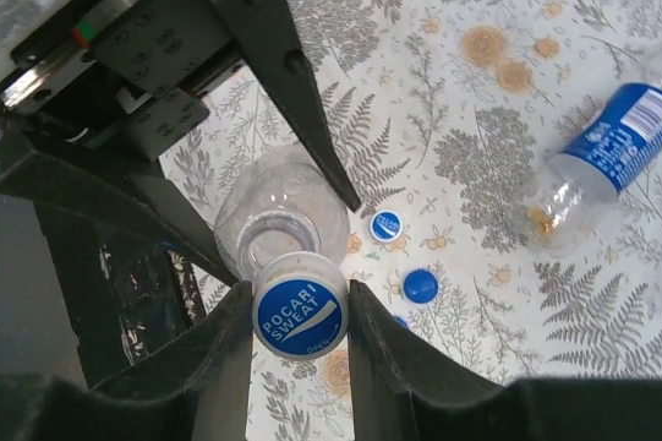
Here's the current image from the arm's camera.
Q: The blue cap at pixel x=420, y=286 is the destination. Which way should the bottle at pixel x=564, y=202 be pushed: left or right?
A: left
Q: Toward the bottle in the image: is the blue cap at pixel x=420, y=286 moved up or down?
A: up
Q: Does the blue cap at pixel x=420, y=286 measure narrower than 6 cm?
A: yes
